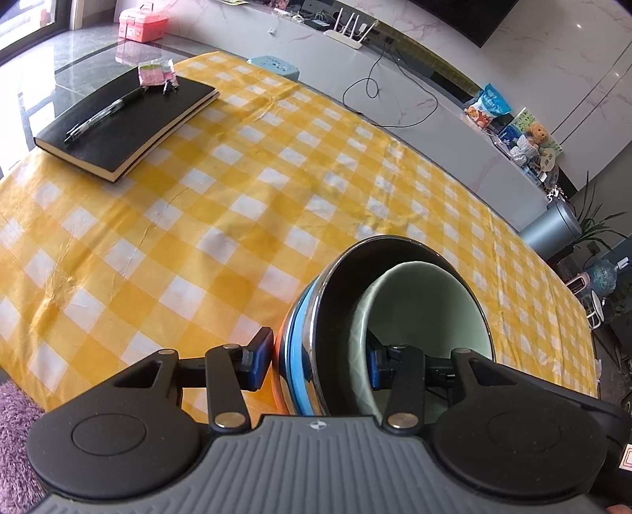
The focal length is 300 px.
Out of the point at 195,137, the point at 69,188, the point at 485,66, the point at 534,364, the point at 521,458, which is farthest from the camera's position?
the point at 485,66

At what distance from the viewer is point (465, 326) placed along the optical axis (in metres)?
0.159

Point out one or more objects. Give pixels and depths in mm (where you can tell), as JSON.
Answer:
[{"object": "black notebook", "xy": [126, 122], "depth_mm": 241}, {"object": "pale green bowl", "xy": [427, 300], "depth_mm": 164}, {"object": "teal stool", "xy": [274, 65]}, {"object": "yellow checked tablecloth", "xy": [236, 197], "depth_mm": 279}, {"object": "purple rug", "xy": [15, 414]}]

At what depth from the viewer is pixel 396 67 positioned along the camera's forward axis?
1.221 m

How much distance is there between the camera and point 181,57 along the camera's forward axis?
111.4 centimetres

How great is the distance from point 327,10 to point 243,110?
56.22 inches

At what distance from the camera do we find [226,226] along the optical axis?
257mm

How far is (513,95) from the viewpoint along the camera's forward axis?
1.178m

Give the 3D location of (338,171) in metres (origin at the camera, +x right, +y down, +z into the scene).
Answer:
(0.027, -0.121, 0.369)

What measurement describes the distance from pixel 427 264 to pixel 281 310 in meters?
0.131

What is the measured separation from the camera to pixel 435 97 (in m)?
1.207

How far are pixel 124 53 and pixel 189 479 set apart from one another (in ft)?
5.907

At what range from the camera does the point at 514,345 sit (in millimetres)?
350

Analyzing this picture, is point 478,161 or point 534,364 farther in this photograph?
point 478,161

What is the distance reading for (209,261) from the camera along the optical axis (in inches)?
9.21

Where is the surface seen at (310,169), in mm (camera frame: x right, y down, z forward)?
(-8, -116, 347)

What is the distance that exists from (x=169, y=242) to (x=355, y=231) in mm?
193

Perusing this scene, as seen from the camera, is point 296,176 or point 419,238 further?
point 419,238
